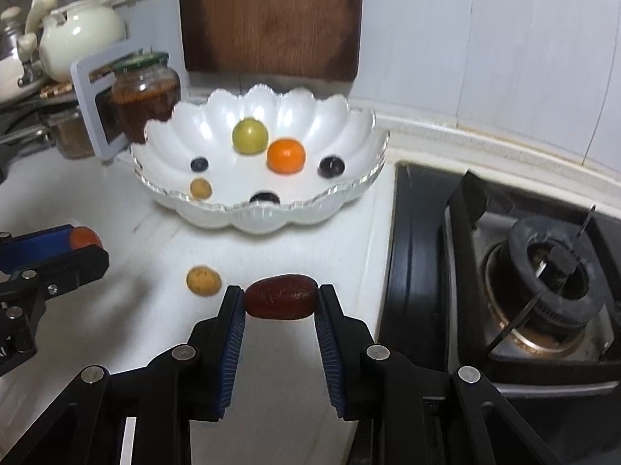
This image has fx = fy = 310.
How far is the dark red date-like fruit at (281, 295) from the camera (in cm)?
12.7
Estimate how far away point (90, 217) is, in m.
0.33
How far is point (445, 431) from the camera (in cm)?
5.4
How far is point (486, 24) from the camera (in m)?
0.28
